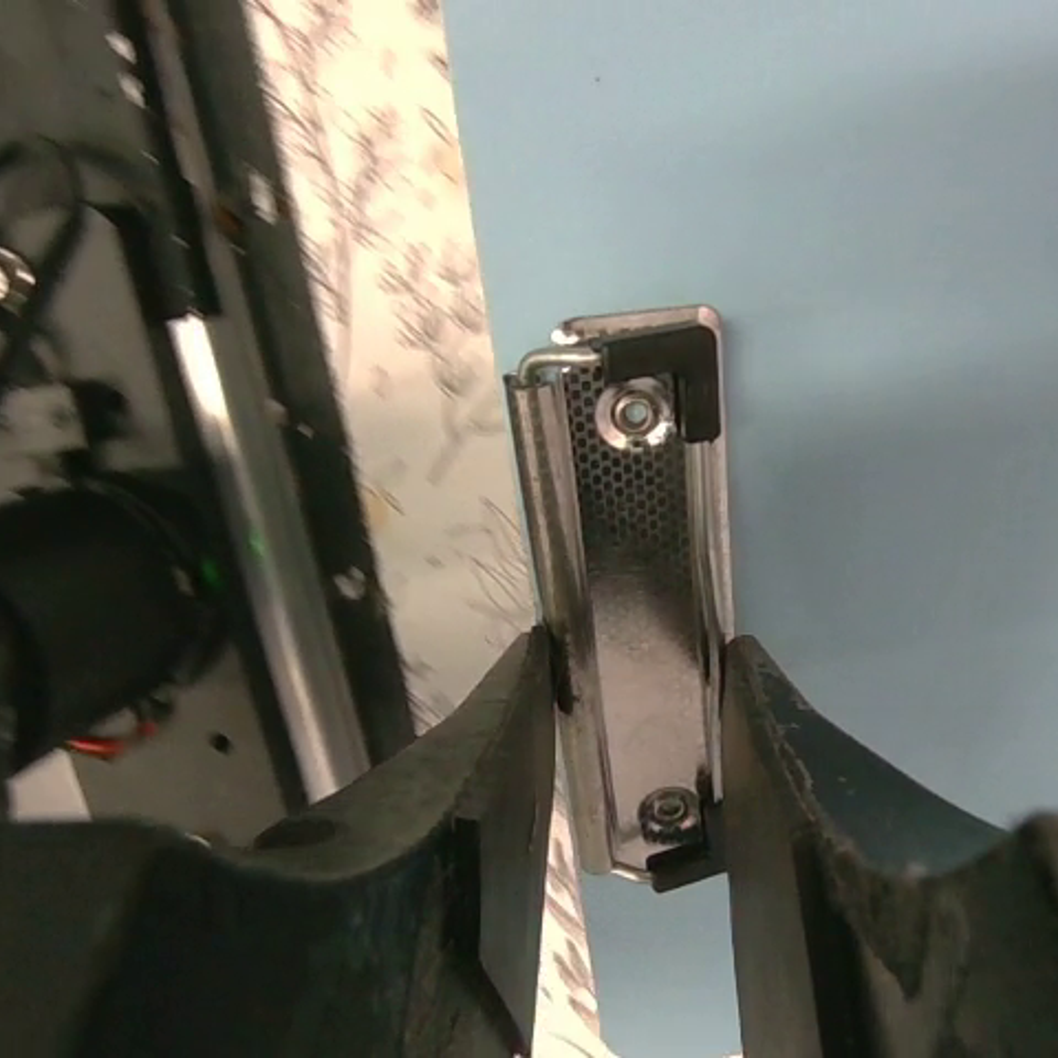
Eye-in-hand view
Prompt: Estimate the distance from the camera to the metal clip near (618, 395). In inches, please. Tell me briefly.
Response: 4.9 in, roughly.

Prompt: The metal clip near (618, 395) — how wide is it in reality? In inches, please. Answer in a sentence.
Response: My estimate is 1.1 in.

